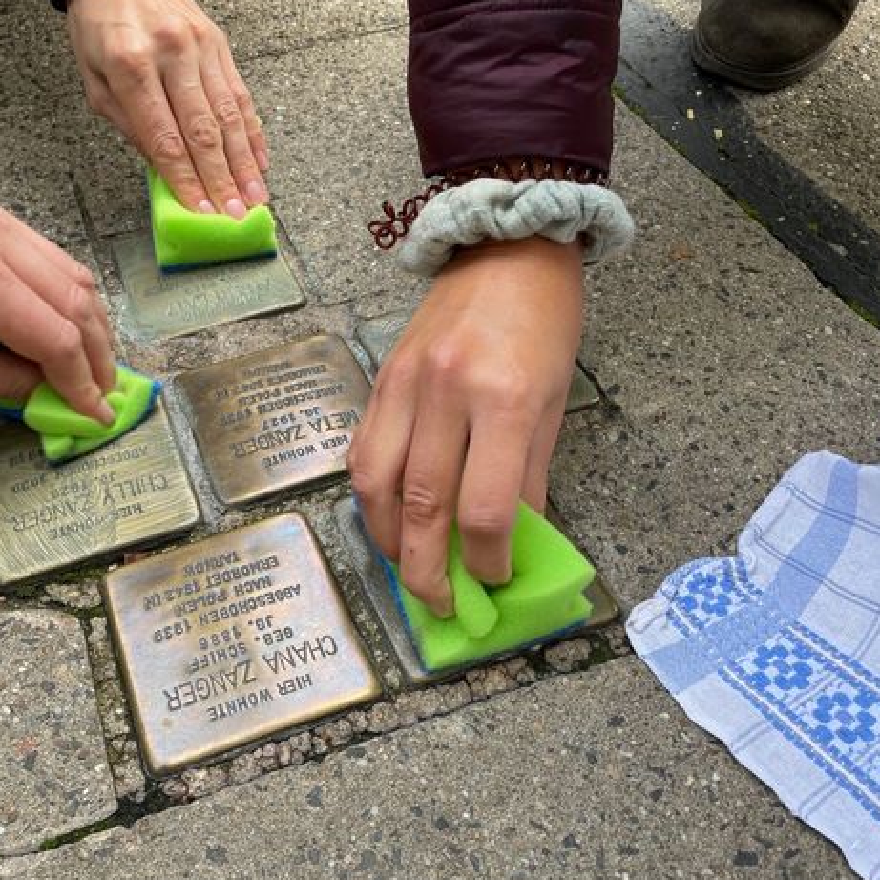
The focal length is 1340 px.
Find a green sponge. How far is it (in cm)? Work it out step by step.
Location: (506, 604)
Opposite edges: (413, 642), (586, 560)
Span in pixels = sqrt((586 - 413)**2 + (642 - 560)**2) = 191 px
True span ~ 7.6 cm
Depth = focal length * true span / span in pixels = 1340 * 7.6 / 191 = 53.3 cm
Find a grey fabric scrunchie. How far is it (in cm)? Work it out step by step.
Location: (516, 220)
Opposite edges: (409, 230), (627, 210)
Span in pixels = sqrt((627 - 409)**2 + (230 - 210)**2) = 219 px
True span ~ 8.8 cm
Depth = focal length * true span / span in pixels = 1340 * 8.8 / 219 = 53.8 cm
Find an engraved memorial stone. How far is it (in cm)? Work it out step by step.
Location: (392, 607)
Opposite edges: (361, 581), (613, 619)
Span in pixels = sqrt((613 - 361)**2 + (619 - 581)**2) = 255 px
True span ~ 10.8 cm
Depth = focal length * true span / span in pixels = 1340 * 10.8 / 255 = 56.8 cm
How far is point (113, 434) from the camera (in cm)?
62.2
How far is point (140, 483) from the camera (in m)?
0.61
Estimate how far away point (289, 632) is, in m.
0.55
